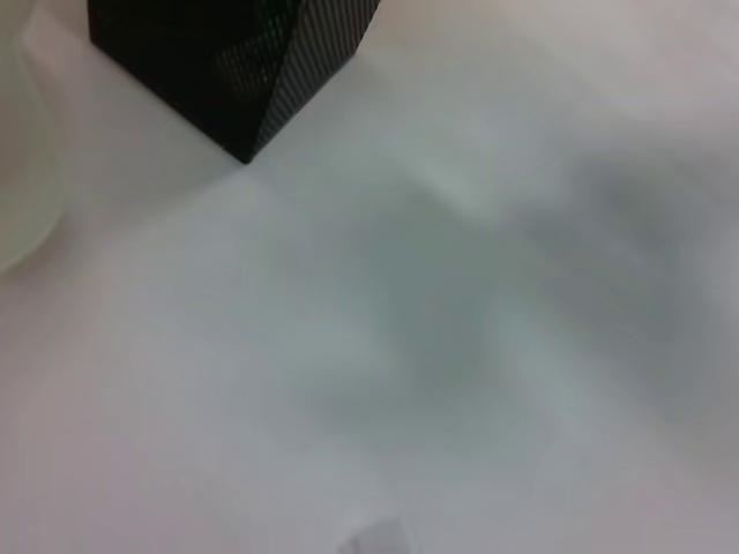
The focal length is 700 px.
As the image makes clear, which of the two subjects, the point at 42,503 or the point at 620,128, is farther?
the point at 620,128

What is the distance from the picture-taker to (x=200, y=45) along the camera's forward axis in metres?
0.210

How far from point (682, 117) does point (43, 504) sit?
30.0 centimetres

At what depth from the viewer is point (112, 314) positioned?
0.219m

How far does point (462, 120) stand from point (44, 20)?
0.516 feet

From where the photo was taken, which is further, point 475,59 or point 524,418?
point 475,59

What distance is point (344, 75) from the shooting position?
0.276 m

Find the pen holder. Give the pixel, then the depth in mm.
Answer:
[232, 58], 208 mm

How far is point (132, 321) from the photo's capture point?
220mm

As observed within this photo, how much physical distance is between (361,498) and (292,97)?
0.134 metres

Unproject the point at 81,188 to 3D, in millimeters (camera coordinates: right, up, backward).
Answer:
(-91, 30, -229)

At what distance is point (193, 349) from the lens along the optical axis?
0.223 m

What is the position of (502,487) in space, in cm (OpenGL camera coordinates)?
(4.8, -7.0, -23.9)

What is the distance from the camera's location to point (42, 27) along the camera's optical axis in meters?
0.244

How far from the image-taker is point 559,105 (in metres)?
0.303

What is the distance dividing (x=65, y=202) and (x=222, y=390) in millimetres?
78

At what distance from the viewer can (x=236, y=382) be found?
0.223m

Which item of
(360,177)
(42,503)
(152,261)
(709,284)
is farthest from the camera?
(709,284)
